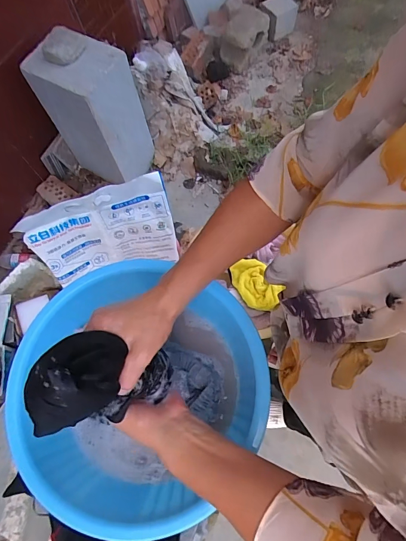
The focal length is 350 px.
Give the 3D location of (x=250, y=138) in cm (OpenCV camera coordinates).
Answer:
(26.8, -74.2, 197.0)

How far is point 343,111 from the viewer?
1.023 ft

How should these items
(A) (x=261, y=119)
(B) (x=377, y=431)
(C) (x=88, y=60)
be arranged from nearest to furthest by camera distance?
1. (B) (x=377, y=431)
2. (C) (x=88, y=60)
3. (A) (x=261, y=119)

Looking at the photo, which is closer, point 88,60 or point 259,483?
point 259,483

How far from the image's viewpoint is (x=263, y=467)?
1.207ft

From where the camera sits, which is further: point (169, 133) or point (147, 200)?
point (169, 133)

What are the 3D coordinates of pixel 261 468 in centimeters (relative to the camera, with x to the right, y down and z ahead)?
(6.2, 20.8, 36.8)

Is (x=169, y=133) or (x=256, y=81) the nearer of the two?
(x=169, y=133)

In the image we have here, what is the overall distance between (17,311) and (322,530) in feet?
3.85

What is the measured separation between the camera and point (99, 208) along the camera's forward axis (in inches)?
32.55

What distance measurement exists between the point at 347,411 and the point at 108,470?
1.382ft

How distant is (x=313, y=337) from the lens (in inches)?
14.44

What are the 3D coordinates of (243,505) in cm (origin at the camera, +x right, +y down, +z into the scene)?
(4.0, 23.2, 34.5)

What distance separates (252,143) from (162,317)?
5.811ft

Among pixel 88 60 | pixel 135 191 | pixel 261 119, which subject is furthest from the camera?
pixel 261 119

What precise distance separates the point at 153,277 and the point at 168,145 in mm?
1496

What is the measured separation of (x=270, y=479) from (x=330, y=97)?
2.40m

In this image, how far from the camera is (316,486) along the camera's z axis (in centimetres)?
35.7

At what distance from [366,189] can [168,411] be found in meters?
0.33

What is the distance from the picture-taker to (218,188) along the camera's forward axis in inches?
73.15

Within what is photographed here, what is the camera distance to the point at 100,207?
2.713ft

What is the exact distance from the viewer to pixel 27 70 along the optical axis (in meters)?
1.25

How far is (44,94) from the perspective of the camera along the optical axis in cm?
134.0
